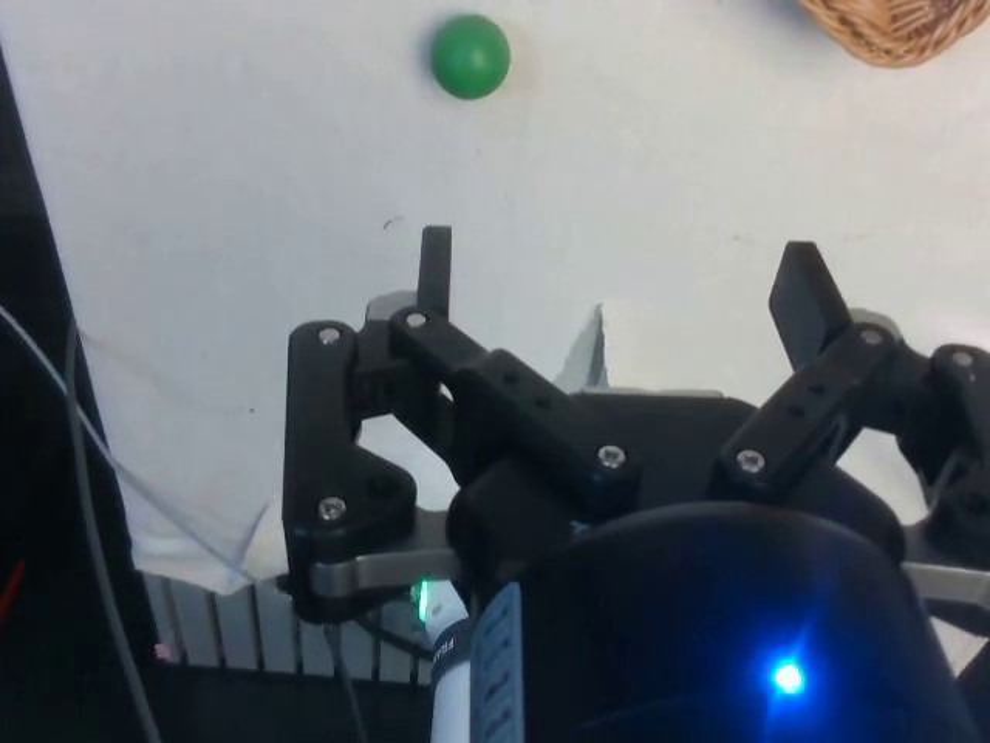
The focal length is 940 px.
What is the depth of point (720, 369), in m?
0.68
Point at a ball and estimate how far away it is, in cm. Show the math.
Location: (469, 56)
Endpoints: (439, 85), (498, 26)
Span in pixels = √((498 - 439)² + (85 - 26)²) = 83 px
Actual span ≈ 4.3 cm
Depth = focal length · actual span / span in pixels = 940 · 4.3 / 83 = 48.7 cm
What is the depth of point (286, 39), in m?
0.54
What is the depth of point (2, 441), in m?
1.12
